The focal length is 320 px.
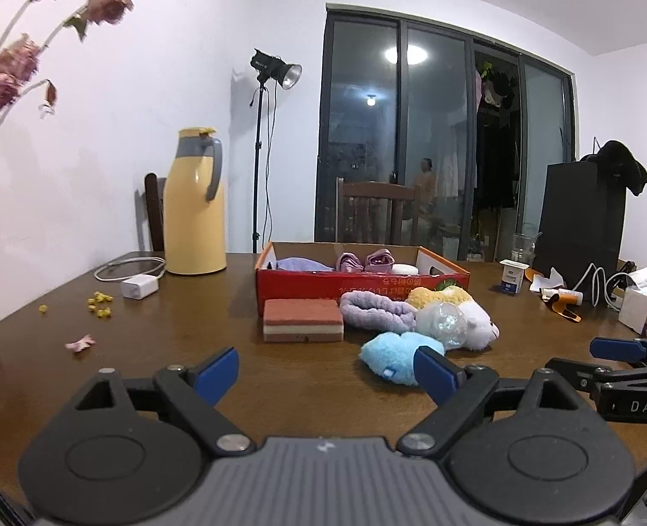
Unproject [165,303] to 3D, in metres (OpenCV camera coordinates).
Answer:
(-0.265, 0.067, 0.482)

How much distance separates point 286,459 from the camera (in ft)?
0.176

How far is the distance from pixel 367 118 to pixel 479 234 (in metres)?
1.735

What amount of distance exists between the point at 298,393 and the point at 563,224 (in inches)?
30.44

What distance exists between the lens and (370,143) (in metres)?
2.201

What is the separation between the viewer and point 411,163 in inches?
88.66

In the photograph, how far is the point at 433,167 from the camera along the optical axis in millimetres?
2262

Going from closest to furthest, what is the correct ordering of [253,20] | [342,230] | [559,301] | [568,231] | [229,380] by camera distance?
[229,380]
[559,301]
[568,231]
[342,230]
[253,20]

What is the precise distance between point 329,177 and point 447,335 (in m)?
2.026

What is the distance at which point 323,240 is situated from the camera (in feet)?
7.652

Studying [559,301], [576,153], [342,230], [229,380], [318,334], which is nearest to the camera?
[229,380]

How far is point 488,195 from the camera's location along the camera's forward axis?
9.466 ft

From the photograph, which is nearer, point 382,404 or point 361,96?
point 382,404

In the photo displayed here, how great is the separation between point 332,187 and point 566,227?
1781 millimetres

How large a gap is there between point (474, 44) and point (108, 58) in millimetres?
2670

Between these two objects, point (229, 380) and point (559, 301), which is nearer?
point (229, 380)

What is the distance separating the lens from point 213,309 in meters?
0.471

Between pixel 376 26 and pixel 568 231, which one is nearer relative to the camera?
pixel 568 231

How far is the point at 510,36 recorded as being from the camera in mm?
1830

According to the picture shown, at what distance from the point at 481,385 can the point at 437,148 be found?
8.108 ft

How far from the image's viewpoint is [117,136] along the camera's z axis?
709mm

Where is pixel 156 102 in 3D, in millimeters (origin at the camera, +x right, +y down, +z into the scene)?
(-592, -571, 903)

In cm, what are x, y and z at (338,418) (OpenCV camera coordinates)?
(1.3, 13.6, 25.4)
